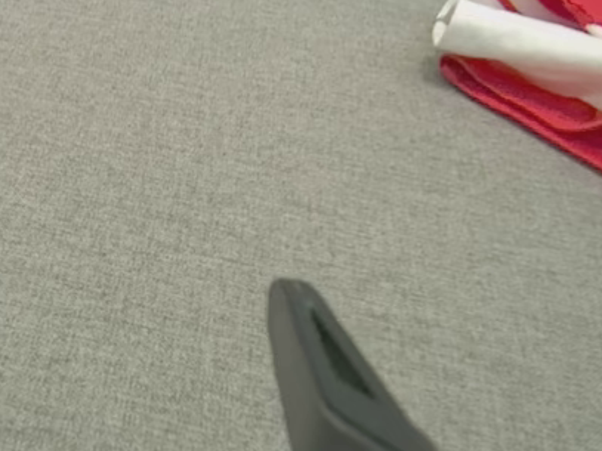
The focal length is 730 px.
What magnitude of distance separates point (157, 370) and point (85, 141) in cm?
8.7

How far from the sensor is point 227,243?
208 mm

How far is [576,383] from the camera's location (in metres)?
0.208

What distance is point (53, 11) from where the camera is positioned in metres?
0.279

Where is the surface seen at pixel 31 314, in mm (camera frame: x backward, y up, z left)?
(-171, -22, 66)

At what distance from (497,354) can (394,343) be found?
0.028 meters

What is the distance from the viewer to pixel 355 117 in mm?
271

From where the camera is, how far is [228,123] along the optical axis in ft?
0.816

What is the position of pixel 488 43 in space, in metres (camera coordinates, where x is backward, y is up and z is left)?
(-0.290, 0.065, -0.065)

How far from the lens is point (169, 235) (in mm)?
204

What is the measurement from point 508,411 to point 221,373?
72 millimetres

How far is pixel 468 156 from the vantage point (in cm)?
27.2

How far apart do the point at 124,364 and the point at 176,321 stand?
1.9cm

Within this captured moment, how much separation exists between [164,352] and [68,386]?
0.085 ft

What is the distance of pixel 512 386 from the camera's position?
201 mm

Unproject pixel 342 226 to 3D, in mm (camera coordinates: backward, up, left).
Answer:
(-227, -1, -12)

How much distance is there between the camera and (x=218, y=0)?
0.319 meters
